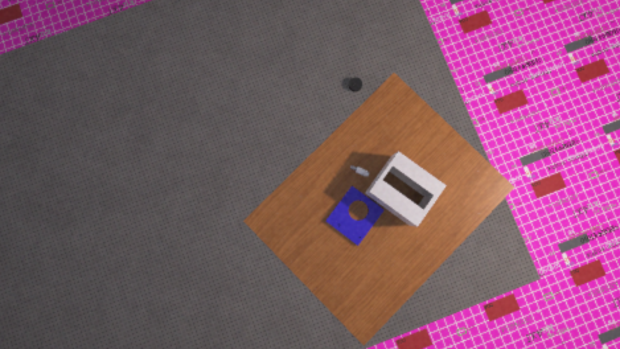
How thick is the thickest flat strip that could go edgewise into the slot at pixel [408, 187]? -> 36 mm
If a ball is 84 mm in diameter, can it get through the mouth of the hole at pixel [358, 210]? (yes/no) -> no
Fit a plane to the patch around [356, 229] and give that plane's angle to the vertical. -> 90°
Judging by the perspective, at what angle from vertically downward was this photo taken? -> 5°
